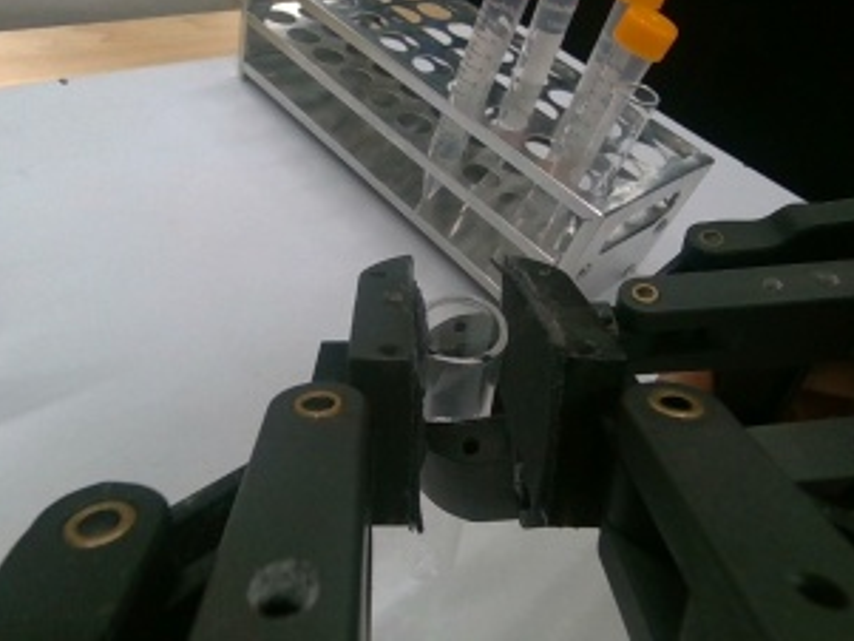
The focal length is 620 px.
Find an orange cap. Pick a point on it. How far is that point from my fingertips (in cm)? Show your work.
Where the fingertips would meet: at (446, 341), depth ≈ 11.4 cm
Orange cap: at (648, 32), depth ≈ 22.2 cm
Ahead = object depth - fingertip depth = 22.2 - 11.4 = 10.8 cm
Right of the fingertips ≈ 8.3 cm
Down from the fingertips ≈ -10.5 cm
Straight-line distance = sqrt(ahead^2 + right^2 + down^2) = sqrt(10.8^2 + 8.3^2 + (-10.5)^2) = 17.2 cm
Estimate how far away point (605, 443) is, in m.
0.079
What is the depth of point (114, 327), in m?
0.229
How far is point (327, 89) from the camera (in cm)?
31.8
